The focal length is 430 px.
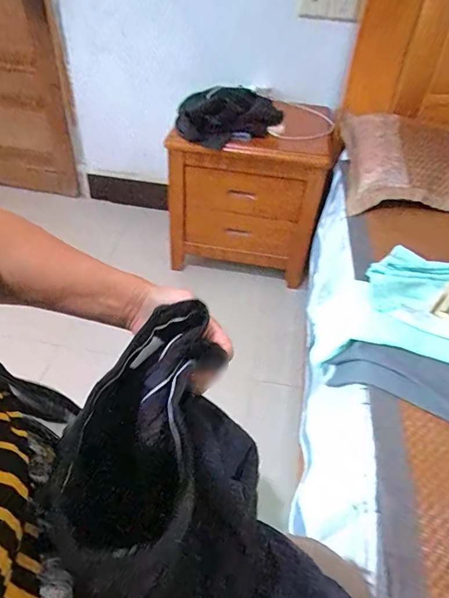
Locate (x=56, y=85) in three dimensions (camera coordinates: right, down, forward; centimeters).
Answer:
(-68.2, -86.6, 172.7)

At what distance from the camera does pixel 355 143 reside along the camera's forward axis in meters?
1.240

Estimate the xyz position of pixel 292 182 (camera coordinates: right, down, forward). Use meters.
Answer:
(0.207, -0.358, 1.331)

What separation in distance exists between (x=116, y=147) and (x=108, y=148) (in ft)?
0.129

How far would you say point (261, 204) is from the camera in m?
1.424

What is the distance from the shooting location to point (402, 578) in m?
0.487

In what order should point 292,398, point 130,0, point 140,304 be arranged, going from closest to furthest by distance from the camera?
point 140,304, point 292,398, point 130,0

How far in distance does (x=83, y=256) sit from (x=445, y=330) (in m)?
0.601

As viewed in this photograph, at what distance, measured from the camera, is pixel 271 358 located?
1.375 meters

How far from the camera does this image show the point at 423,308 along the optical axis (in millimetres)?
774

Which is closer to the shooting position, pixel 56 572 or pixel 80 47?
pixel 56 572

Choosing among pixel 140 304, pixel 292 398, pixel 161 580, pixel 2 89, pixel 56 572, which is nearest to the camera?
pixel 56 572

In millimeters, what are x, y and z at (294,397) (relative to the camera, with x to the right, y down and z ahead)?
(199, 282, 1226)

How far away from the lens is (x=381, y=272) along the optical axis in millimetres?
846

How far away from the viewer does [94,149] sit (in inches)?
73.69

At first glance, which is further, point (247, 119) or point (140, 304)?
point (247, 119)

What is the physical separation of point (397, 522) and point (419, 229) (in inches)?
28.50

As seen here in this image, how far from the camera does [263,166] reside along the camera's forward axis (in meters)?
1.308

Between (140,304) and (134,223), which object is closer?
(140,304)

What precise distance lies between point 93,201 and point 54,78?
0.510 meters

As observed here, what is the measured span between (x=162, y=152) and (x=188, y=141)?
0.511 metres

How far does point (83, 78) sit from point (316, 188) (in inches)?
42.44

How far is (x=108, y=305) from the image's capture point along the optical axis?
0.442 metres
